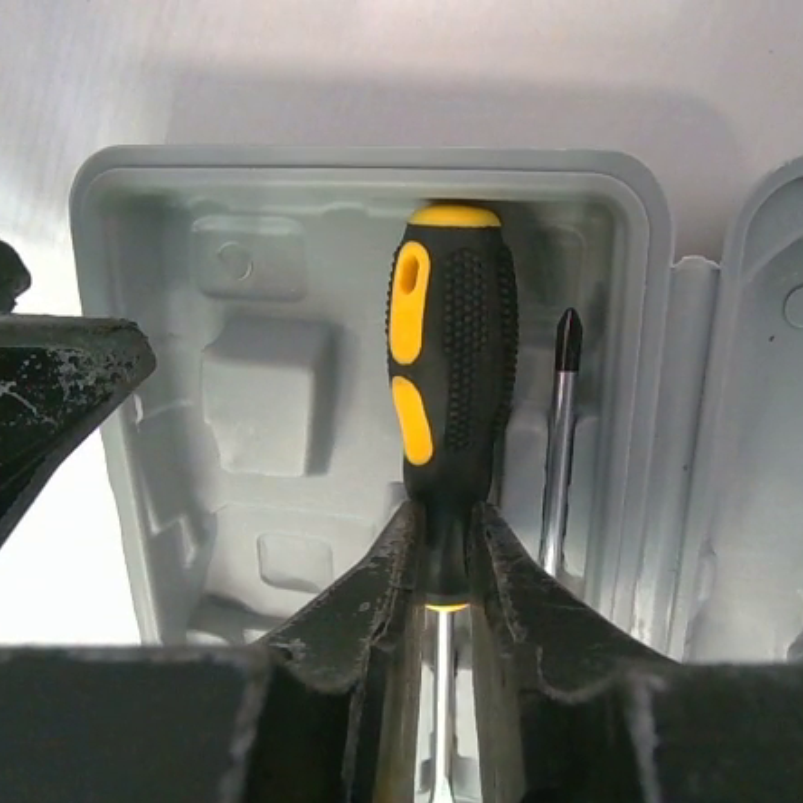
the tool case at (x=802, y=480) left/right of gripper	right
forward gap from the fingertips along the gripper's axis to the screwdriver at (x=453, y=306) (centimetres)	2.0
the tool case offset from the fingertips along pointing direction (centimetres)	0.5
